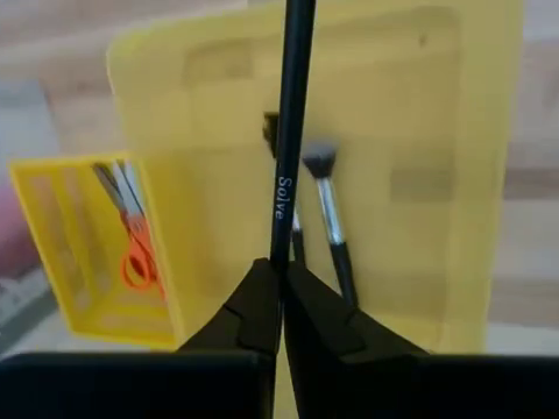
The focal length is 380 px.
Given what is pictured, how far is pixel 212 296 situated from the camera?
314 millimetres

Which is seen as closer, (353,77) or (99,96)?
(353,77)

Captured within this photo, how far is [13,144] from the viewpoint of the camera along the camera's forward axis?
31.3 cm

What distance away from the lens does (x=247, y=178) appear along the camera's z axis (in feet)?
0.893

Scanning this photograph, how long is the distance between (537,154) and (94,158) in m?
0.261

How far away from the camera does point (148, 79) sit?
0.261 metres

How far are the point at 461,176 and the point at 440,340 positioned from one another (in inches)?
4.92

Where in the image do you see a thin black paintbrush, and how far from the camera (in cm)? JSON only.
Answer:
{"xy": [287, 140], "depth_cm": 9.0}

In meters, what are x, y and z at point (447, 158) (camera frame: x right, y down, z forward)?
(0.100, -0.030, 0.237)

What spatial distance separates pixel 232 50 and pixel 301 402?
21.8 centimetres

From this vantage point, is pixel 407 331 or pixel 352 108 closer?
pixel 352 108

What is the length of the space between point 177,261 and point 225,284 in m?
0.067

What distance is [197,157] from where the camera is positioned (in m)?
0.276

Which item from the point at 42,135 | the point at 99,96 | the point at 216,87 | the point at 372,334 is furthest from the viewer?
the point at 42,135

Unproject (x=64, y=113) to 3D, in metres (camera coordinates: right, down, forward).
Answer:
(-0.173, -0.077, 0.288)

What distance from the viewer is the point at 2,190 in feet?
0.868

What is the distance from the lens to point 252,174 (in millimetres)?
270

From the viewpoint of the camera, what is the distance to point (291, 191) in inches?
3.75
